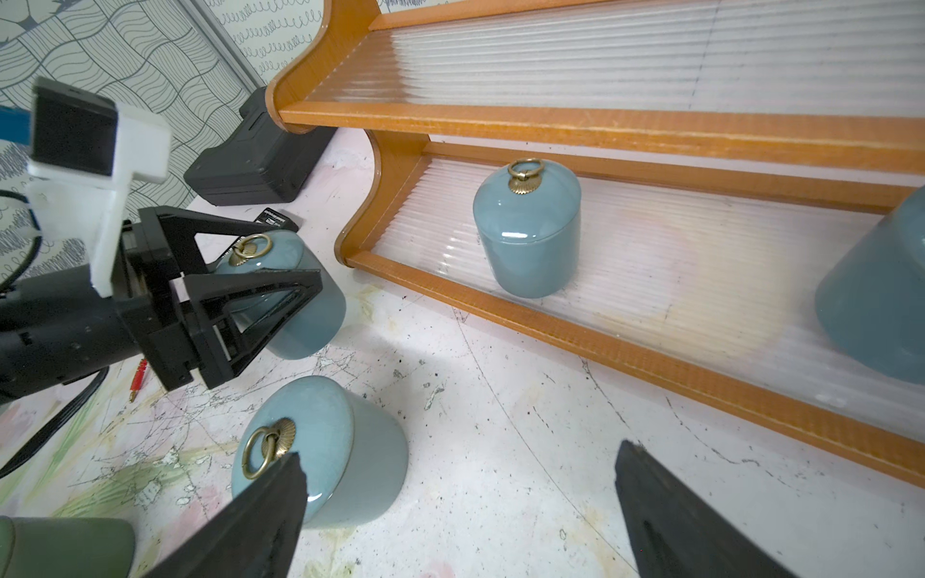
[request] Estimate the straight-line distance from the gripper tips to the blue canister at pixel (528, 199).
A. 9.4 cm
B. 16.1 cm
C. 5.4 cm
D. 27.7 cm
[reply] B
